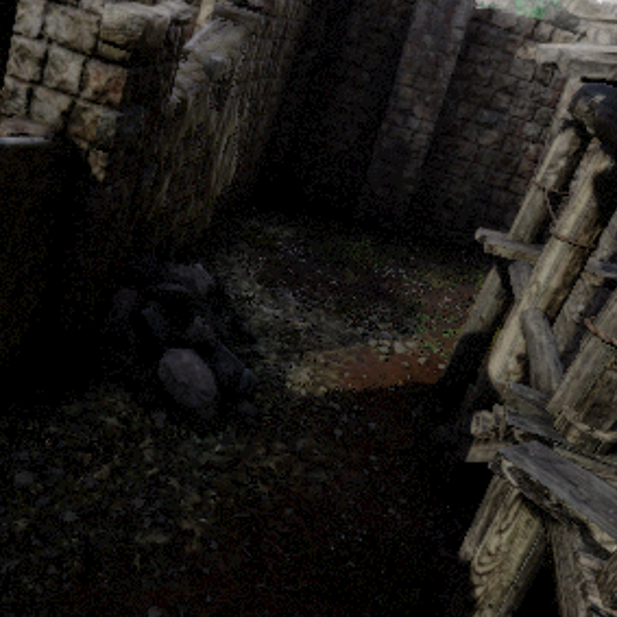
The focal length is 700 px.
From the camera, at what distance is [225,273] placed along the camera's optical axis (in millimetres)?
12588

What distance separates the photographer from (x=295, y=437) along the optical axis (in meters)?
8.87

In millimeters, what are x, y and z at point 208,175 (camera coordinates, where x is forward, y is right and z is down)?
(12042, -1784, -2400)

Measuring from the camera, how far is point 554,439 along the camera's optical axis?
17.3ft

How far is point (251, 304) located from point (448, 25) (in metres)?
8.92

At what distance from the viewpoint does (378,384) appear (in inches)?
418

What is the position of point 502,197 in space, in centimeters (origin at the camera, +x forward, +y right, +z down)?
(1837, 510, -304)

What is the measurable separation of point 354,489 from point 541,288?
3.05m

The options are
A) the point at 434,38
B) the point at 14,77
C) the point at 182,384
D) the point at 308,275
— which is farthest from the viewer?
the point at 434,38

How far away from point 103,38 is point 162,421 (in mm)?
4326

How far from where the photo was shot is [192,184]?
11605mm

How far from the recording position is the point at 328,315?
12395 millimetres

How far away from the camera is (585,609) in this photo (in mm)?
3999

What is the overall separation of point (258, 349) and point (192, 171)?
3203 millimetres

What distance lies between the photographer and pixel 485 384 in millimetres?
8128

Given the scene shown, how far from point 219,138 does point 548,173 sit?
5.68m

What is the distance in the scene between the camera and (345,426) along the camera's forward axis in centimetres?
936

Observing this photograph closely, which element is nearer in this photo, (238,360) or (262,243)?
(238,360)

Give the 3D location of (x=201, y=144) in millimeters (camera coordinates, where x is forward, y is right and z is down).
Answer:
(11262, -1788, -2763)

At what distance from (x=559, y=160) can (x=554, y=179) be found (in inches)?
10.5

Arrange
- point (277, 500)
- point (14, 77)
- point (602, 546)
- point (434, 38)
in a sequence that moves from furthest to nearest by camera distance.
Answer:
point (434, 38) > point (277, 500) > point (14, 77) > point (602, 546)

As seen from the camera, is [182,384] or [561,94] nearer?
[182,384]

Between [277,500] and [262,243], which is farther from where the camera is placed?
[262,243]
